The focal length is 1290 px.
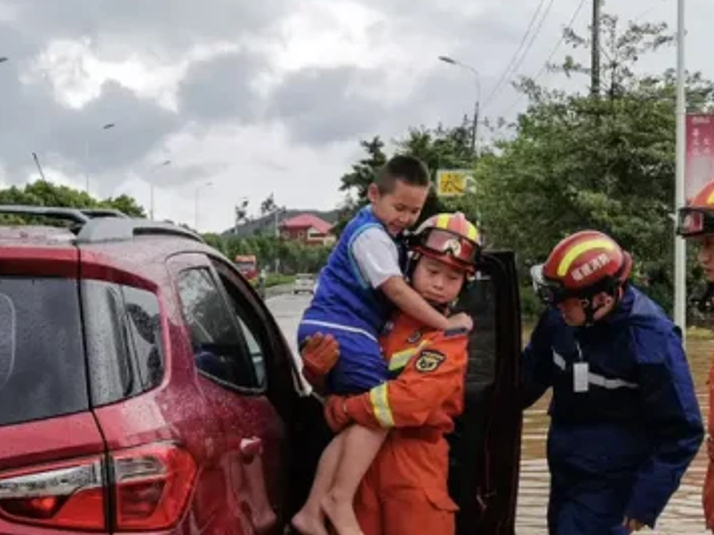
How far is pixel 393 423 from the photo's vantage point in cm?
505

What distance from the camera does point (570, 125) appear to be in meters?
32.7

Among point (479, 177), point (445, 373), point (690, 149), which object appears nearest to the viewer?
point (445, 373)

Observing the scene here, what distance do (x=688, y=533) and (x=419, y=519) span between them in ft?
8.13

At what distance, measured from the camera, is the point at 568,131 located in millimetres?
32146

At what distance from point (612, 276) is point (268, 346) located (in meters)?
1.42

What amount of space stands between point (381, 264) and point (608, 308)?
38.4 inches

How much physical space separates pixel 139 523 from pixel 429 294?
2.56 meters

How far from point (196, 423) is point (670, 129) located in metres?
29.5

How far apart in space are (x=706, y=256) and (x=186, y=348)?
2.24m

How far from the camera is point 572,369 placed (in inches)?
222

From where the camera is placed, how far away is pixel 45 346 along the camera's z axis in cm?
305

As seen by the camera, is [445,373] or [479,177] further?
[479,177]

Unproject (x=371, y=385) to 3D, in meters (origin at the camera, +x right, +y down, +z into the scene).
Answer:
(0.05, 0.47, 5.13)

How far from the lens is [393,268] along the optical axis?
5.30 meters

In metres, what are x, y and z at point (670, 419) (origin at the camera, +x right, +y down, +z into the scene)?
(1.28, 0.63, 5.46)

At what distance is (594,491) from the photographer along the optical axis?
5.70 meters

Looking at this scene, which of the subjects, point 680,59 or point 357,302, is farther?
point 680,59

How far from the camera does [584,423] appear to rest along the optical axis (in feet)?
18.8

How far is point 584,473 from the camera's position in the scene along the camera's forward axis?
5689 mm

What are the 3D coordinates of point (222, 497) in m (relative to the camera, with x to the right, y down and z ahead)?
(-0.38, 0.64, 3.57)

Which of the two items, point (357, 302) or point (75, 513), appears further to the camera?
point (357, 302)

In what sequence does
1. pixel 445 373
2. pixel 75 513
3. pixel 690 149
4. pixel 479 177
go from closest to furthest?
1. pixel 75 513
2. pixel 445 373
3. pixel 690 149
4. pixel 479 177
